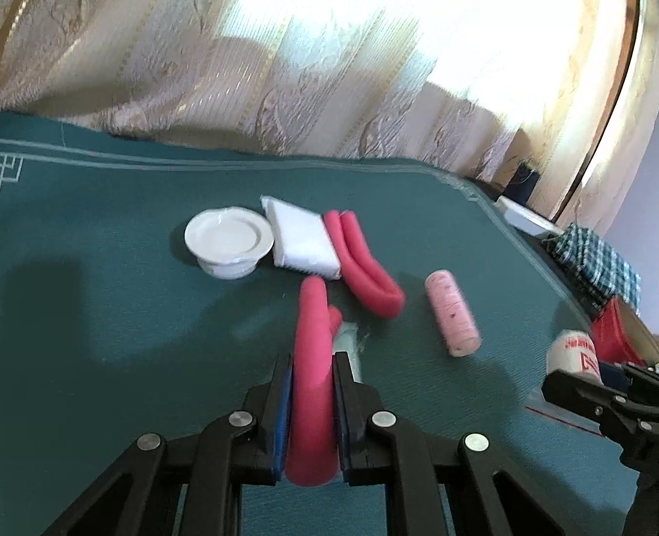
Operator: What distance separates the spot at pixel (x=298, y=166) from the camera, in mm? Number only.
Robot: 371
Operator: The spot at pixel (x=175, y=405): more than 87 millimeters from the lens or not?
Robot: Yes
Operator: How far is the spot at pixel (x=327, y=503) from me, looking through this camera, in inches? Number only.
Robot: 4.5
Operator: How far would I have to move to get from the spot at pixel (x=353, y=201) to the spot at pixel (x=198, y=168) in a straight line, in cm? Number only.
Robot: 18.5
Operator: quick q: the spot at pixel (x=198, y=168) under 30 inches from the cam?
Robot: Yes
